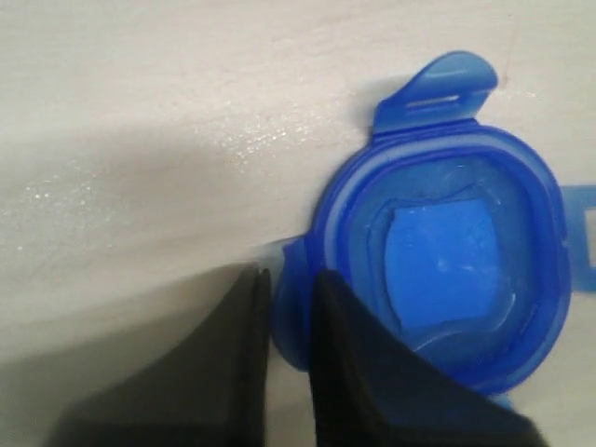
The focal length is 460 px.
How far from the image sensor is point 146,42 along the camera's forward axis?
12.0cm

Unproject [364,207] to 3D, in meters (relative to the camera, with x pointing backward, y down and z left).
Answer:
(-0.133, 0.001, -0.020)

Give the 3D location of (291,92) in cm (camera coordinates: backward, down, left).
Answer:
(-12.9, -3.1, 0.1)

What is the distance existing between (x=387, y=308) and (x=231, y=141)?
6.7cm

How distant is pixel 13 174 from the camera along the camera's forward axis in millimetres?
114

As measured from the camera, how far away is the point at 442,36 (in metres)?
0.139

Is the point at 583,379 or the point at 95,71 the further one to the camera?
the point at 583,379

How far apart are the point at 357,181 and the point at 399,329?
1.84 inches

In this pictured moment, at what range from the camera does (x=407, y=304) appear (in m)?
0.138

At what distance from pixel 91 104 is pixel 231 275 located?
0.057m

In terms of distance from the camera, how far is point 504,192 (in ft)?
0.470

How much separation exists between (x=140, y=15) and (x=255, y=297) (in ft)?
0.258

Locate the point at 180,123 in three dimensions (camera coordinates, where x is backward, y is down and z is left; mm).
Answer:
(-123, -21, 31)

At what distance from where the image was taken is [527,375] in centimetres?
14.4

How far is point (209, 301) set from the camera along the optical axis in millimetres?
126

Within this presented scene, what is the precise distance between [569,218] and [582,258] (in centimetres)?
1.4

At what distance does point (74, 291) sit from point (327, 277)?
65 millimetres

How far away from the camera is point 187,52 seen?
12.3 centimetres

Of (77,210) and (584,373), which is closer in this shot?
(77,210)

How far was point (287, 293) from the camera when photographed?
127 millimetres
